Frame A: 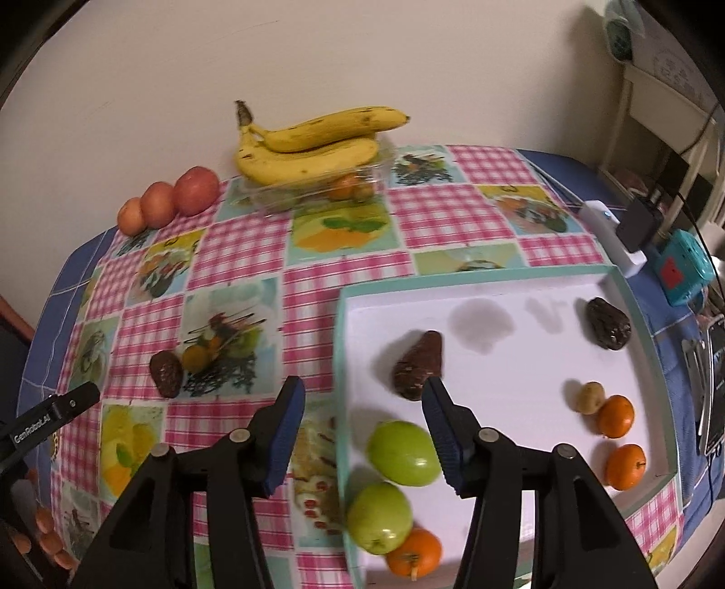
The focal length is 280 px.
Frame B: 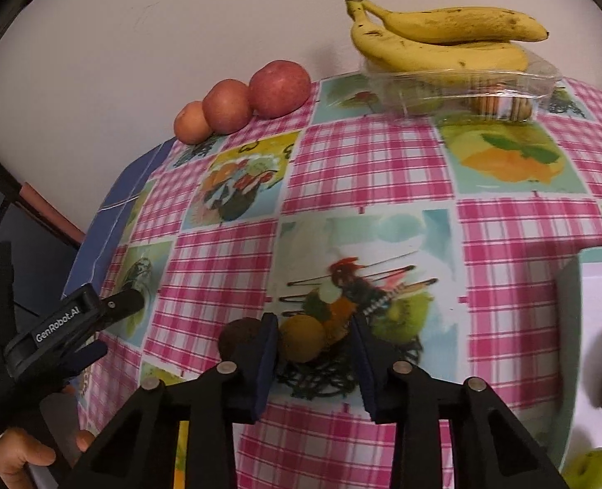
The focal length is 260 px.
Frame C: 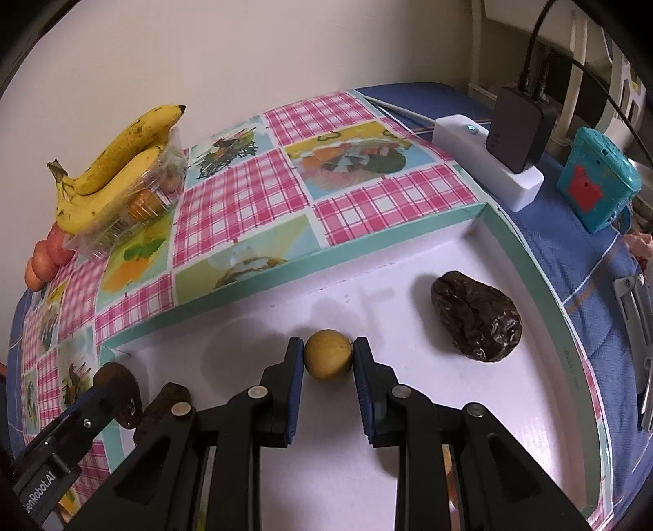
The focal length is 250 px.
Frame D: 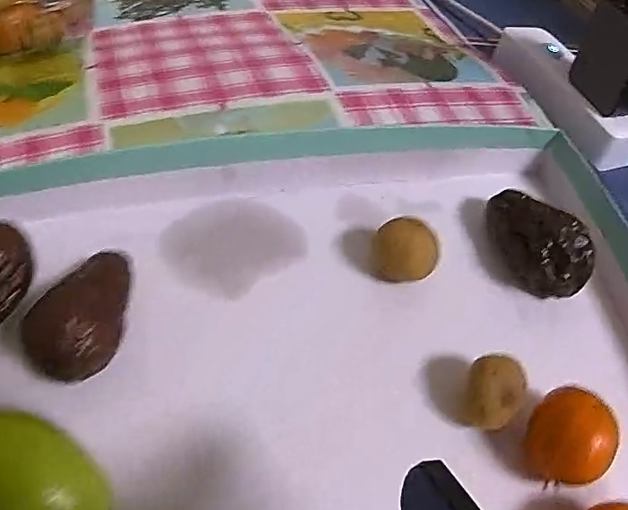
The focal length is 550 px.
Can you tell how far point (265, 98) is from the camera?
271 mm
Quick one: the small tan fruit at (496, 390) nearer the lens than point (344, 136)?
yep
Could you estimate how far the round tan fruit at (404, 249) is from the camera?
204 mm
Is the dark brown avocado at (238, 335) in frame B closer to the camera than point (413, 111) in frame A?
yep
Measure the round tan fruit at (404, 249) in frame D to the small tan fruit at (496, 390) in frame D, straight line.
62 mm
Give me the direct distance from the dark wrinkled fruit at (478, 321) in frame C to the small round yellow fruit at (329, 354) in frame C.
68 mm
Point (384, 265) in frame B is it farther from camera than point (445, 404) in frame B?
yep
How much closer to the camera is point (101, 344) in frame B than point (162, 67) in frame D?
99 mm
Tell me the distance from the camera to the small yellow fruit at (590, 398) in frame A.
146 mm
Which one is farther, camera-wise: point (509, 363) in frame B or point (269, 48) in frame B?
point (269, 48) in frame B
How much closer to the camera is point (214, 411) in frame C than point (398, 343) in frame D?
130 mm
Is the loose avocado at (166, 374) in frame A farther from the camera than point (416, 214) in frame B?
yep
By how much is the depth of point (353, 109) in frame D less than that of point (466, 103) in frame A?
46 mm
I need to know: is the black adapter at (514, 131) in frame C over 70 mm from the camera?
yep
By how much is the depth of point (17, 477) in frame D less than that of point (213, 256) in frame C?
52 mm
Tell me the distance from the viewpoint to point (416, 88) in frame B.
152 mm
